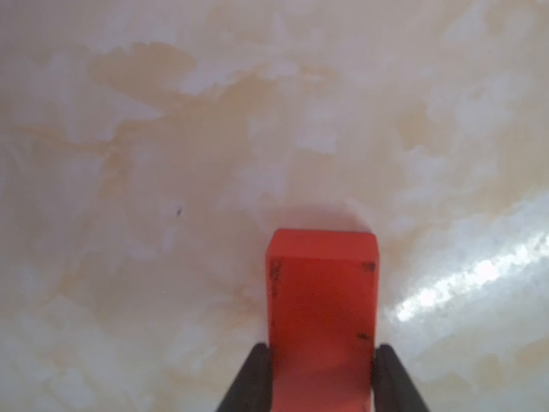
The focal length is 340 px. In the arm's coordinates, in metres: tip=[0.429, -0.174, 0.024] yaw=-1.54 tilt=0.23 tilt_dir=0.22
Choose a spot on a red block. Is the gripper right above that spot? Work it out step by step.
Red block: at (321, 328)
Going straight down, the gripper lands at: (323, 360)
Offset right in the image: about -0.001 m
Offset up in the image: about 0.013 m
Image right, in the arm's axes = (cos(yaw), sin(yaw)) = (cos(-1.54), sin(-1.54)) = (0.031, -1.000)
Image up, in the arm's axes = (-sin(yaw), cos(yaw)) = (1.000, 0.031)
Move = offset right * image right + offset up * image up = -0.001 * (0.031, -1.000) + 0.013 * (1.000, 0.031) = (0.013, 0.001) m
Goal = tip + move = (0.429, -0.174) + (0.013, 0.001) = (0.442, -0.173) m
Distance to move = sqrt(0.013^2 + 0.001^2) = 0.013 m
Lined up (within 0.02 m)? 0.013 < 0.02, so yes
